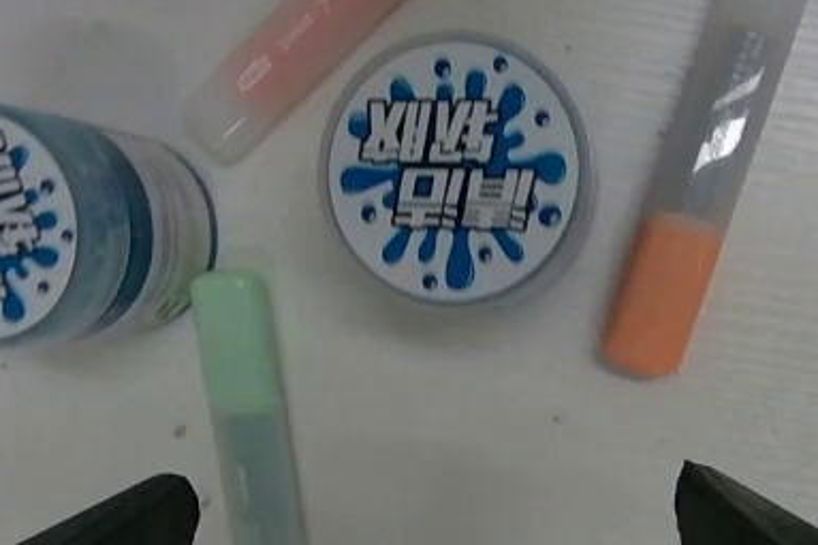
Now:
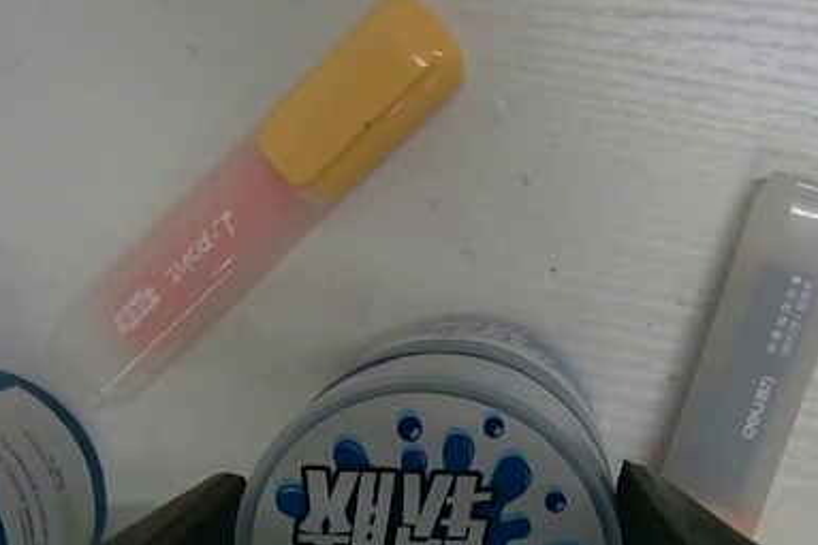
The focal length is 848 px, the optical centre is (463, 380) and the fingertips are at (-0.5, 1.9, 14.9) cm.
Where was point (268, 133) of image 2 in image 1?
out of view
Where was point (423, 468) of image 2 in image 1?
[451, 97]
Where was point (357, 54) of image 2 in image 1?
out of view
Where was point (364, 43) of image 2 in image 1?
out of view
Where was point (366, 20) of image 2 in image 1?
out of view
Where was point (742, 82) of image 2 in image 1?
out of view
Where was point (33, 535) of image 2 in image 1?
[169, 233]
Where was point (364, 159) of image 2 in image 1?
out of view
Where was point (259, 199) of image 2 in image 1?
out of view
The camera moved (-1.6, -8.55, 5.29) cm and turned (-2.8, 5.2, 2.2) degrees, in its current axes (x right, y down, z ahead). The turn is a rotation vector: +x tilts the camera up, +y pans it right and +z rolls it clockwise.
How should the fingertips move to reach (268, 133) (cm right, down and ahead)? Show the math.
In image 1: out of view, so can't triangulate
Depth by eye ≈ 17.8 cm
Right of the camera = (x - centre x) * depth / focal length = (268 - 463) * 17.8 / 848 = -4.1 cm
Down from the camera = (y - centre y) * depth / focal length = (133 - 380) * 17.8 / 848 = -5.2 cm
From the fingertips = (right, down, depth) - fingertips = (-4.1, -5.2, 17.8) - (-0.5, 1.9, 14.9) = (-3.6, -7.1, 2.9) cm
Is that point where the fingertips would close? no
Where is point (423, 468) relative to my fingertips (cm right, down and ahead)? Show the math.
In image 1: (451, 97)
Lens distortion: small
With the camera's turn undone = (451, 97) rotated by (2.8, -5.2, -2.2) degrees = (361, 50)
Shift in y = 50 - 468 = -418 px
Pixels from centre = 50 - 380 = -330 px
Depth = (focal length * move down - pixels from centre * move ahead) / shift = (848 * (-8.55) - (-330) * 5.29) / (-418) = (-7250.4 - (-1745.7)) / (-418) = -5504.7 / (-418) = 13.2 cm
Right of the camera = (x - centre x) * depth / focal length = (423 - 463) * 13.2 / 848 = -0.6 cm
Down from the camera = (y - centre y) * depth / focal length = (468 - 380) * 13.2 / 848 = 1.4 cm
From the fingertips = (right, down, depth) - fingertips = (-0.6, 1.4, 13.2) - (-0.5, 1.9, 14.9) = (-0.1, -0.5, -1.7) cm
Is that point where the fingertips would close? maybe
